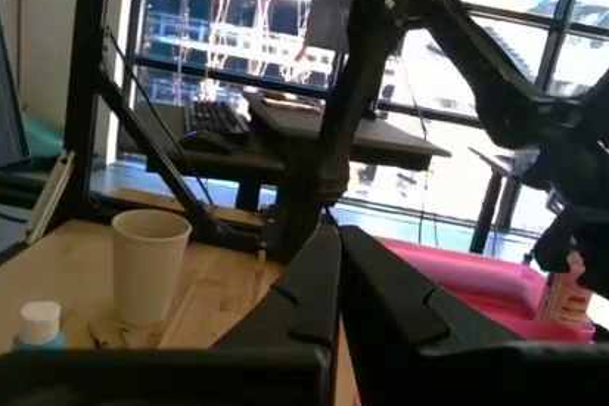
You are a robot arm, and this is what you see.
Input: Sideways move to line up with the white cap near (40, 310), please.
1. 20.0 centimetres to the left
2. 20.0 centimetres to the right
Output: 1.
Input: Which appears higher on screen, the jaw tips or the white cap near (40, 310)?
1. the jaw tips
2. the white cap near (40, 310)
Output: 1.
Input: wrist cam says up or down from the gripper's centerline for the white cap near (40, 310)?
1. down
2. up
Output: 1.
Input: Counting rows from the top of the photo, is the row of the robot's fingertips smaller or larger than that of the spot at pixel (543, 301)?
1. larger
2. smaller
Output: 2.
